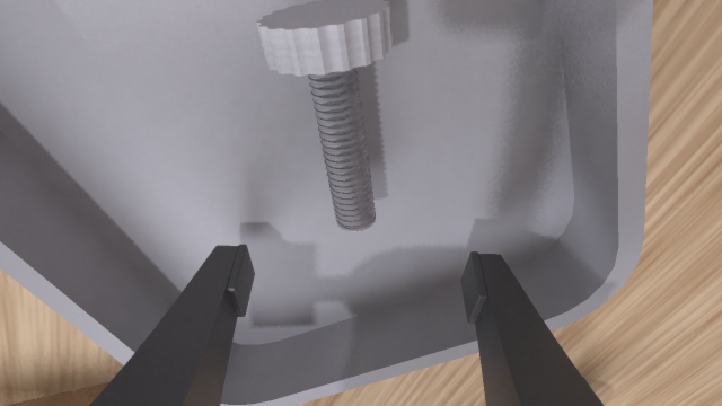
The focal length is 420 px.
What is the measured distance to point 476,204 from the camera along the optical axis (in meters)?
0.14

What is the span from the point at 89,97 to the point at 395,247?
0.10 m

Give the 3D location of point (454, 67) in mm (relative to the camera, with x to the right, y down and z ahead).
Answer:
(25, -37, 113)

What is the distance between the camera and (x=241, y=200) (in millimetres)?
133

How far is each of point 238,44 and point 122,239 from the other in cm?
7.8

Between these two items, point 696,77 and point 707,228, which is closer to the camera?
point 696,77

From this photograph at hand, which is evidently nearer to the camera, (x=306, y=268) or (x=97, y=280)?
(x=97, y=280)

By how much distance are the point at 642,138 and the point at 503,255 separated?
6.7cm

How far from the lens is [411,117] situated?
12.1 centimetres

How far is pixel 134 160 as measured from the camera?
0.12 m

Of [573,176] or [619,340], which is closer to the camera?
[573,176]

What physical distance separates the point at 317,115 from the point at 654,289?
6.62 inches

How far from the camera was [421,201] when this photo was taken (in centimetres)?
13.8

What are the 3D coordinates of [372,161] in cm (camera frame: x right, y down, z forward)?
(0.4, -1.3, 12.8)

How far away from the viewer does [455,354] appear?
0.15m

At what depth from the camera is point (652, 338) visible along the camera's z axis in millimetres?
200

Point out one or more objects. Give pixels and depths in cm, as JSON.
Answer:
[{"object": "bolt", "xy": [336, 95], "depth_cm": 9.4}, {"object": "tray", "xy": [239, 159], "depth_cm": 12.4}]

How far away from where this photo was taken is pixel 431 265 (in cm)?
15.6
